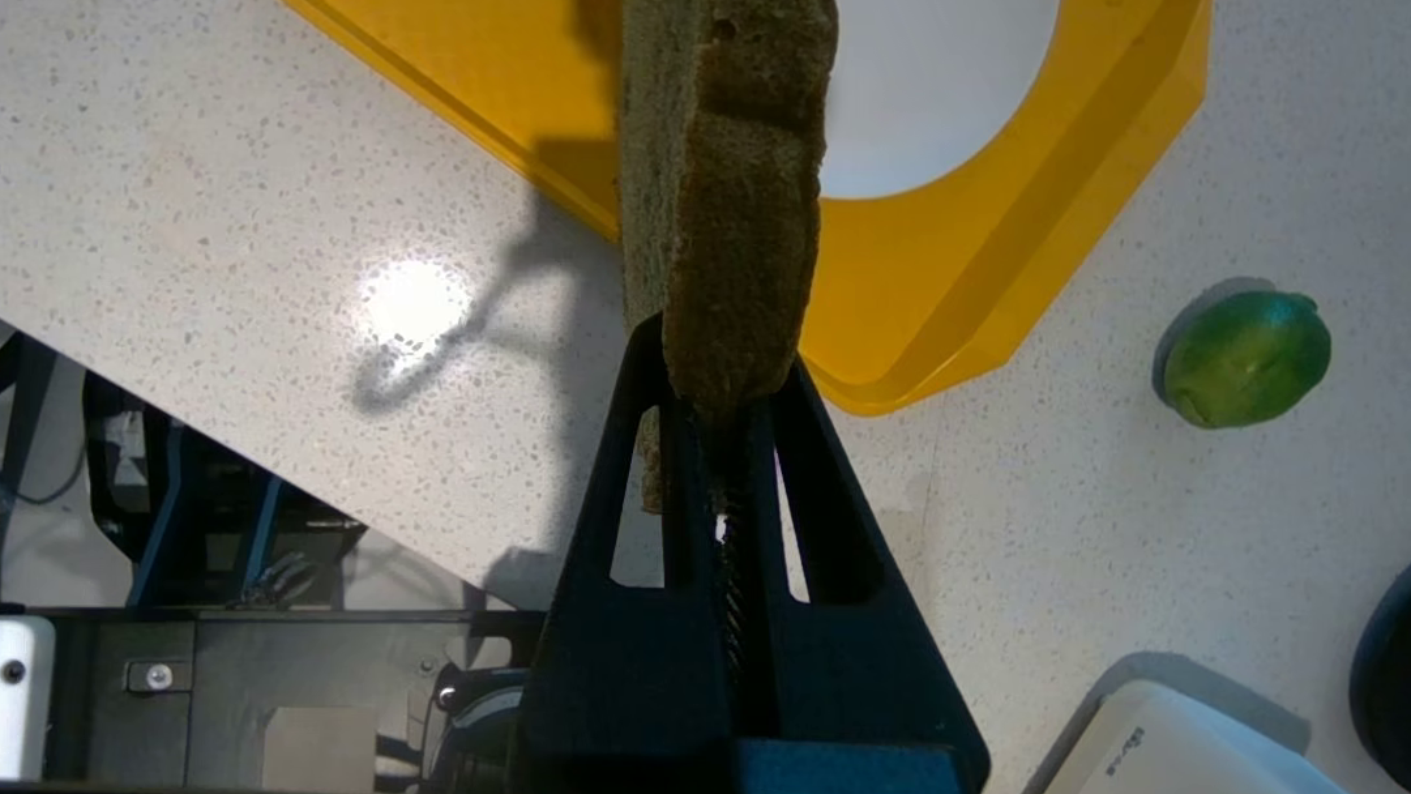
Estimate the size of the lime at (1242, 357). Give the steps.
True span ≈ 6.5 cm
Edge pixels: (1215, 303), (1272, 417)
Span in pixels = √((1272 - 1215)² + (417 - 303)²) = 127 px
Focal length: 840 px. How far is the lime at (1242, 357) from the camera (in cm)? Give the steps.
Distance from the camera = focal length · true span / span in pixels = 840 · 6.5 / 127 = 43.0 cm
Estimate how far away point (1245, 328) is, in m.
0.43
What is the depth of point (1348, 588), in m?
0.54
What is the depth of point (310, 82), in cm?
38.7
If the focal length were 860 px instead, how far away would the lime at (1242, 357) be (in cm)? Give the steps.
Distance from the camera = focal length · true span / span in pixels = 860 · 6.5 / 127 = 44.0 cm
